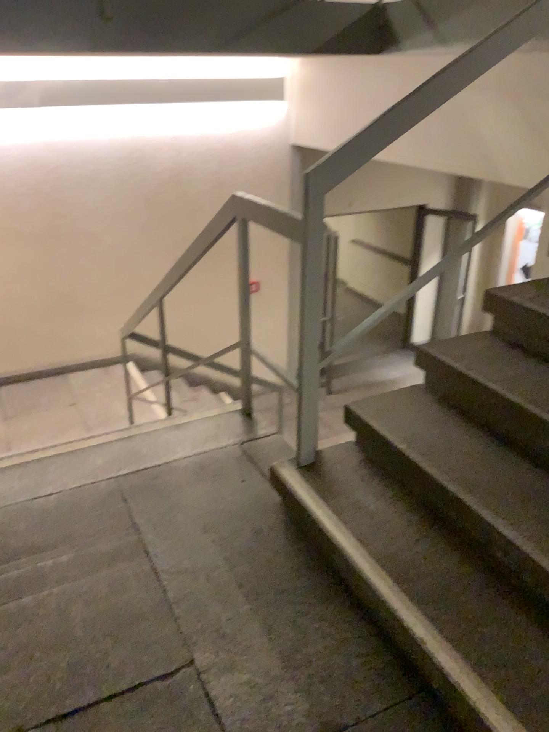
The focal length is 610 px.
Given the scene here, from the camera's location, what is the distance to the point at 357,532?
174 cm

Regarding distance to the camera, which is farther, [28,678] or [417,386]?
[417,386]

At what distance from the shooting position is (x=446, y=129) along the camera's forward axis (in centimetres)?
459

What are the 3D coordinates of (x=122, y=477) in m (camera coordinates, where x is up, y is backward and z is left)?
(-0.44, -2.26, 0.55)

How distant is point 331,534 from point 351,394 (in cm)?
59

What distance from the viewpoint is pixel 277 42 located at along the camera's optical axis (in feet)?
13.7

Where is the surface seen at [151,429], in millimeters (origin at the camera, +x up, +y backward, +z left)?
(-294, -2543, 506)

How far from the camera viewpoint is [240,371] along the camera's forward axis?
239 centimetres

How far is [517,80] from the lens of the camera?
4105 millimetres

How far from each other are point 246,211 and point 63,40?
2636 mm

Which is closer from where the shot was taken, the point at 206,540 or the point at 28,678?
the point at 28,678

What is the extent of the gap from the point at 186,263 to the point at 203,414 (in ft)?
2.26

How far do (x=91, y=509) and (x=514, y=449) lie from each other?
4.53 feet

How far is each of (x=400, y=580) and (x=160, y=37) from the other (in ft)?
12.0

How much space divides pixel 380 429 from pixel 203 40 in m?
3.23

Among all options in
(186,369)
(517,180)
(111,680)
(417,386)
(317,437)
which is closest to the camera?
(111,680)

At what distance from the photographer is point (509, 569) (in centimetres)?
152

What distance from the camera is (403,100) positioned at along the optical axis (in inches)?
64.8

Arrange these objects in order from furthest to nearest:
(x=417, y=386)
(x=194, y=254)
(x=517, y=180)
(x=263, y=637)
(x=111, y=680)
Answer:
(x=517, y=180)
(x=194, y=254)
(x=417, y=386)
(x=263, y=637)
(x=111, y=680)

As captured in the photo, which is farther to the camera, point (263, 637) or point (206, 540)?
point (206, 540)

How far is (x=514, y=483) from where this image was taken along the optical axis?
5.48 ft

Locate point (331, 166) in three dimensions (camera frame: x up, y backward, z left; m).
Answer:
(0.52, -1.64, -0.16)

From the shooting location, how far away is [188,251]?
8.84 feet
